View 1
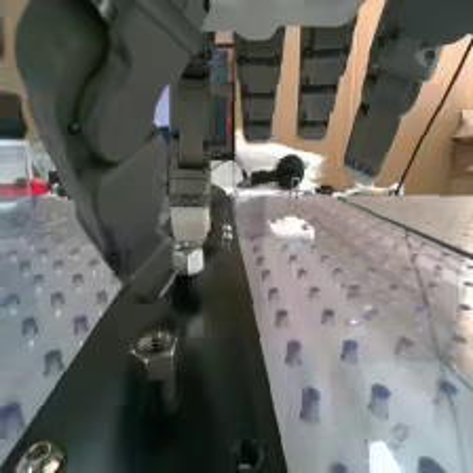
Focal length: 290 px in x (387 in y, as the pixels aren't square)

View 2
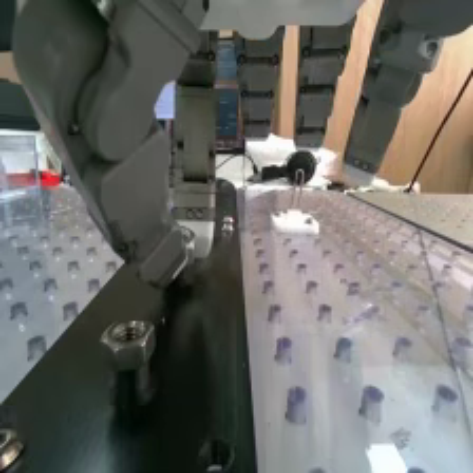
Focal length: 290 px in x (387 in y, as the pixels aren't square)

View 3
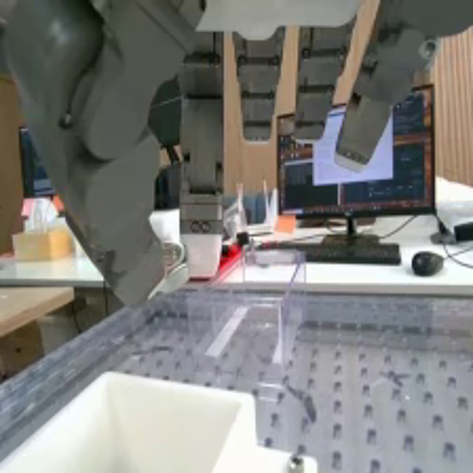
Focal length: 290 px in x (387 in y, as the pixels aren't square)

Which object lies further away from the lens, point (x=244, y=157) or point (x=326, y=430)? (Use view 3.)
point (x=244, y=157)

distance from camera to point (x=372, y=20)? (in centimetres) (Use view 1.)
249.8 centimetres

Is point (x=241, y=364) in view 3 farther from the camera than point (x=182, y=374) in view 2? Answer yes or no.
yes

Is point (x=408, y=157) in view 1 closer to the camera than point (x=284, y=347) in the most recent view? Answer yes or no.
no

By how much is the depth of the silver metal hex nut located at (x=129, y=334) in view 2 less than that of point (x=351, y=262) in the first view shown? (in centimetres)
12.8 centimetres

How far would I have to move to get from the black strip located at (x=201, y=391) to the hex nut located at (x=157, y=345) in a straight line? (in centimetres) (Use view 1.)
1.8 centimetres

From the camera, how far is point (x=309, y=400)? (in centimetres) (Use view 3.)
25.4 centimetres

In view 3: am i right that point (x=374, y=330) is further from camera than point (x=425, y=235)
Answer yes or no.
no

